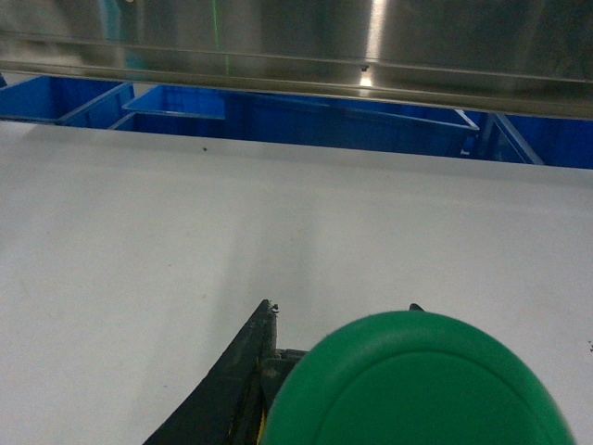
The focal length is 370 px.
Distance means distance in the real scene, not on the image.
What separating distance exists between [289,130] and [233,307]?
494mm

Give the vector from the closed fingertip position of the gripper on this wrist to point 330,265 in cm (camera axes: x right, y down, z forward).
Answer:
(1.4, 0.7, 20.7)

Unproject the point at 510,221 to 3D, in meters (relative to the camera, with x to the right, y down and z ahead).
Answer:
(0.201, -0.009, 0.359)

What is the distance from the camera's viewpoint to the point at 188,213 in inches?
13.60

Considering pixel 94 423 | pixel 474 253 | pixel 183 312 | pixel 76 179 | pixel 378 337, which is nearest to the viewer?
pixel 378 337

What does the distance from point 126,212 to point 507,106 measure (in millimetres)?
372

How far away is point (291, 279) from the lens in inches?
11.68

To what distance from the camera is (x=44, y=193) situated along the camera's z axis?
359 millimetres

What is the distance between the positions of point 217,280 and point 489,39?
30.0 cm

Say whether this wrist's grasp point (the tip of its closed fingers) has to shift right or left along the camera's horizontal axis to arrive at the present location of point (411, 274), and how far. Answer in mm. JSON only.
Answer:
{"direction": "right", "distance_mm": 81}

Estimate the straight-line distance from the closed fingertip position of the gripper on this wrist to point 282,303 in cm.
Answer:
18.4

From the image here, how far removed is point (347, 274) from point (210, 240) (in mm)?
121

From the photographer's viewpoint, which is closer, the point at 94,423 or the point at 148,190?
the point at 94,423

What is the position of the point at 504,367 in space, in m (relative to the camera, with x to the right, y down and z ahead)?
(0.033, 0.022, 0.060)

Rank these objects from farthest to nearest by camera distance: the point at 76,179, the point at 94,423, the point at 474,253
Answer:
the point at 76,179 → the point at 474,253 → the point at 94,423

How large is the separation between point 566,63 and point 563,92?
28 millimetres

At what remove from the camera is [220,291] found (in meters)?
0.286

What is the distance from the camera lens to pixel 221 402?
0.064 m

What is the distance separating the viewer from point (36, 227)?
12.83 inches

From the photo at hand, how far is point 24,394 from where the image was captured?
226 millimetres

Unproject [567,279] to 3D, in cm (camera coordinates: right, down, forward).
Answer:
(22.4, 4.2, 31.2)

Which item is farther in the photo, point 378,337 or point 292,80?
point 292,80

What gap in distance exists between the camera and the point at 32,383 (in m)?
0.231

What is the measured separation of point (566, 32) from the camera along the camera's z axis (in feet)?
0.991

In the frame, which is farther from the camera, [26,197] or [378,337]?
[26,197]

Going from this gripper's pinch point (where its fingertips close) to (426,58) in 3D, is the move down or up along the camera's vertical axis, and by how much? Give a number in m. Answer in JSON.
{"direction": "up", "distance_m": 0.173}

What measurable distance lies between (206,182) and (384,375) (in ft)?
1.135
